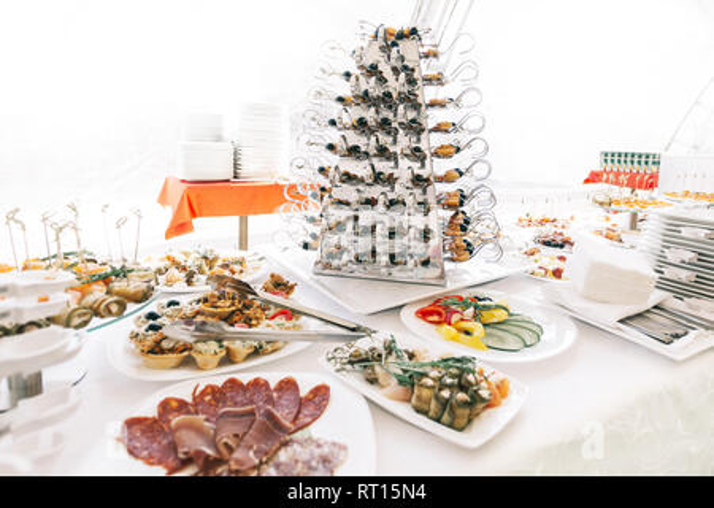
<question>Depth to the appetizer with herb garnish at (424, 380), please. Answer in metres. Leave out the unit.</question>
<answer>0.510</answer>
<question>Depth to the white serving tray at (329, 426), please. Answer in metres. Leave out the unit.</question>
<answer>0.476</answer>
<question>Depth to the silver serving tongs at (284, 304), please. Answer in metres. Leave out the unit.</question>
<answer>0.684</answer>
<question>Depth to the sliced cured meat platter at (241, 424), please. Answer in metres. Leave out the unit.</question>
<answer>0.469</answer>
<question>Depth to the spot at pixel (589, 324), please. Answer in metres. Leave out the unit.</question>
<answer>0.746</answer>
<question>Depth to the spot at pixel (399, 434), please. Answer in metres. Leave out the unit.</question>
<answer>0.490</answer>
